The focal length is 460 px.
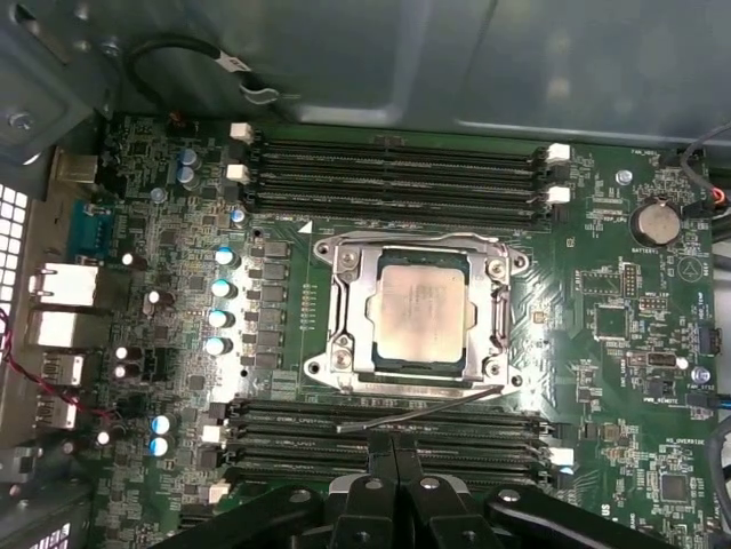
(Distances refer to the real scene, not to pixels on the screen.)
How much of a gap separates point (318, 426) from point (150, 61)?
16.9 centimetres

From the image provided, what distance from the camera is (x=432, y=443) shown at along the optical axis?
0.203 metres

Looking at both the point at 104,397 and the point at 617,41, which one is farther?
the point at 104,397

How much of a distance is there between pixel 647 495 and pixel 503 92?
19.2 cm

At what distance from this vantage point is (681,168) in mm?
225

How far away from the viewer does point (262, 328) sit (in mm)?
207

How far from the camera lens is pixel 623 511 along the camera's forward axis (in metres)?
0.203

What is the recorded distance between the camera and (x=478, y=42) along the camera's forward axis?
6.33 inches

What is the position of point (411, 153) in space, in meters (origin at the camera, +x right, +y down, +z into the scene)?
(0.024, -0.061, 0.220)

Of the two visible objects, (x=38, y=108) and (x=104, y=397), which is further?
(x=104, y=397)

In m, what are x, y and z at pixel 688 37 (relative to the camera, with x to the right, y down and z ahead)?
(0.109, -0.082, 0.151)

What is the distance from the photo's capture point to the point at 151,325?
0.210 metres

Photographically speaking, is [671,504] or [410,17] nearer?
[410,17]

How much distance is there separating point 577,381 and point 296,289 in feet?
0.453

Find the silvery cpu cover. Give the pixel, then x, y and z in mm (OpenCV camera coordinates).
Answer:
(356, 300), at (-3, 9, 207)

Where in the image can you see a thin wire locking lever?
(441,406)

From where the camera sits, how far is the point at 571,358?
212 mm

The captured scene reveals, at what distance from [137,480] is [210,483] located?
3.3 cm

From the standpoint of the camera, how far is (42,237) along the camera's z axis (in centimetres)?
18.7
